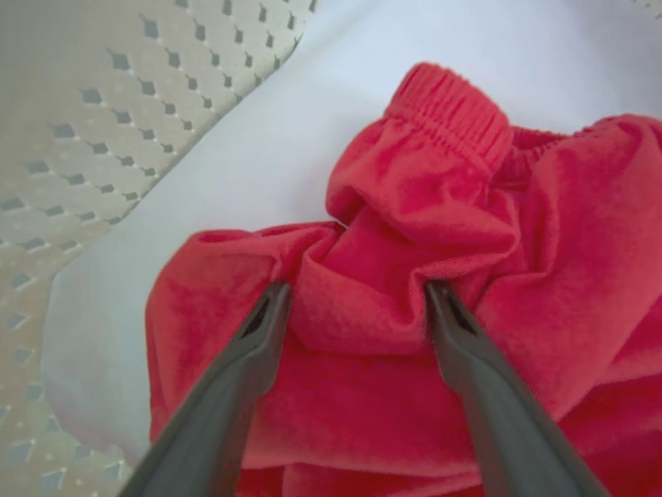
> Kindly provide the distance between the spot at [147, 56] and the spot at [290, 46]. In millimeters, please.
74 mm
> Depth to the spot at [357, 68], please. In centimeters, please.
16.0 cm
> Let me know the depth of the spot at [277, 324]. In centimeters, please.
9.1 cm
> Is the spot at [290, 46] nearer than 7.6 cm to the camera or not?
no
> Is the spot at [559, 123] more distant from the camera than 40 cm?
no
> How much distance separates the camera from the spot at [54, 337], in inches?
4.9 in
